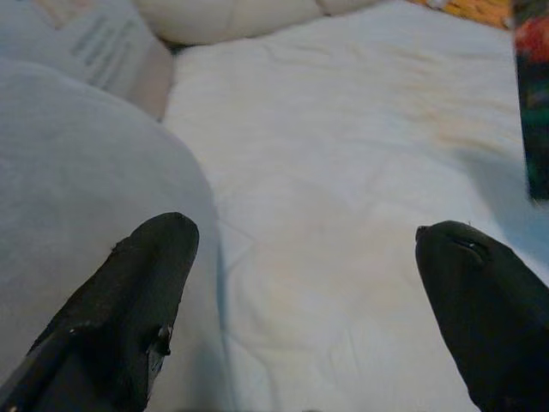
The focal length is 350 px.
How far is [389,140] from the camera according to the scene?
0.488m

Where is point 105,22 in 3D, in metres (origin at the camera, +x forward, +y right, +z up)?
(0.623, -0.312, 0.330)

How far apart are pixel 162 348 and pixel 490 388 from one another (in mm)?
68

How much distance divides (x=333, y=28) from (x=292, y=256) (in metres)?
0.738

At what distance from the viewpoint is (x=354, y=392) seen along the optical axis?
0.248 m

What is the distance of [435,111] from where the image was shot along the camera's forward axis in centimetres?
52.9

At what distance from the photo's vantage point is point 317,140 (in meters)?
0.515

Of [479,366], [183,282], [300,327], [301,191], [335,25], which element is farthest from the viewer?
[335,25]

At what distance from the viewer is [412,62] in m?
0.674

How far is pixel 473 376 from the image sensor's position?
0.244ft

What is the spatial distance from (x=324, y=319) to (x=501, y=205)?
0.230 metres

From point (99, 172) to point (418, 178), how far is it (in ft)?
1.132

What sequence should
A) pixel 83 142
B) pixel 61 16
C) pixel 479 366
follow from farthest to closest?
pixel 61 16 → pixel 83 142 → pixel 479 366

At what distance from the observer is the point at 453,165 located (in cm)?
42.9

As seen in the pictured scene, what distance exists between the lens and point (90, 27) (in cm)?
56.5

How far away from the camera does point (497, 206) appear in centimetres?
36.9

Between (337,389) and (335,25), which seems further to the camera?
(335,25)

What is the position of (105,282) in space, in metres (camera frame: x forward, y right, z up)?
(0.067, -0.033, -0.014)

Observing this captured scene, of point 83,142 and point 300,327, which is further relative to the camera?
point 300,327

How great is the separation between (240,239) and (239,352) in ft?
0.426

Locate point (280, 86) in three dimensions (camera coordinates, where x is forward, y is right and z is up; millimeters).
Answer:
(689, 4, 237)

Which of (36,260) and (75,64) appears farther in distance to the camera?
(75,64)
